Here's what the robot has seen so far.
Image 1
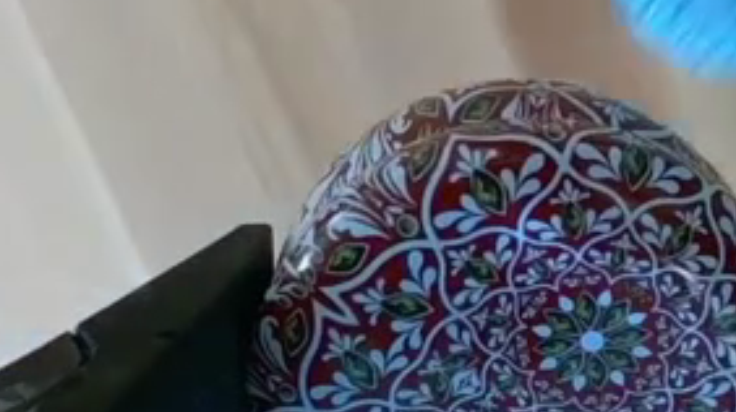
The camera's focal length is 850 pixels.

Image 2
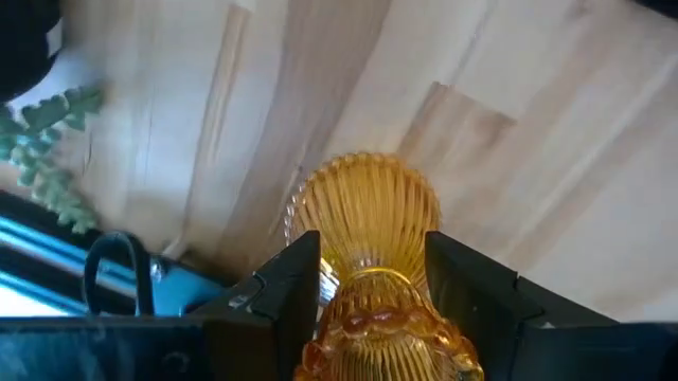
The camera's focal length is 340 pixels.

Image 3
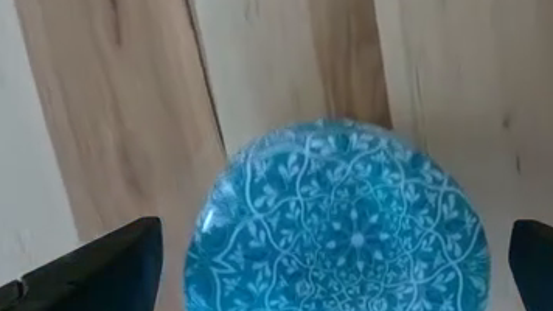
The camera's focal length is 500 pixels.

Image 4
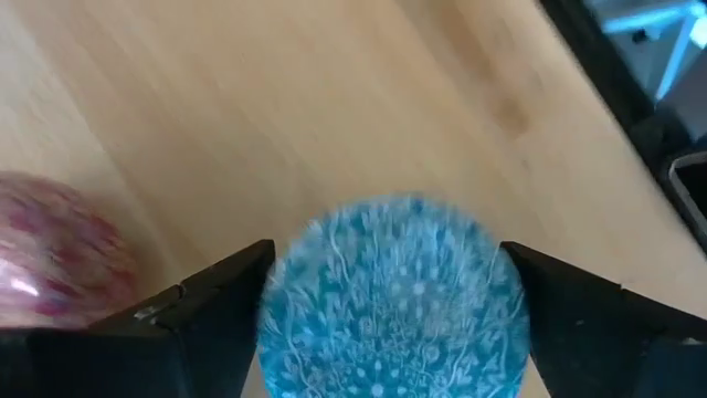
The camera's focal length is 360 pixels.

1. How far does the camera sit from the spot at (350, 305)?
The camera is 3.1 inches from the spot at (350, 305).
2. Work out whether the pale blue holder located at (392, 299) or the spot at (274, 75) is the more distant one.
Looks like the spot at (274, 75).
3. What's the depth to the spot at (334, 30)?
I'd estimate 4.8 inches.
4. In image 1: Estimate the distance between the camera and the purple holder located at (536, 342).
Somewhere near 3.6 inches.
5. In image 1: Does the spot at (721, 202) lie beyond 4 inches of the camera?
No
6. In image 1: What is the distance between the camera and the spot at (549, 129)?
Looks like 3.5 inches.
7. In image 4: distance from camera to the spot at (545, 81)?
The depth is 6.6 inches.
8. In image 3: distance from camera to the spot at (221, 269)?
It's about 3.8 inches away.
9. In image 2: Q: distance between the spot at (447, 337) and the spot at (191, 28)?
Just about 6.9 inches.
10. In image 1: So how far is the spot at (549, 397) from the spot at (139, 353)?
Around 1.7 inches, point to point.
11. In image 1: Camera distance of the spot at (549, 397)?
Close to 3.6 inches.
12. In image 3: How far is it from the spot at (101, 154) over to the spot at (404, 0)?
Best guess: 3.5 inches.
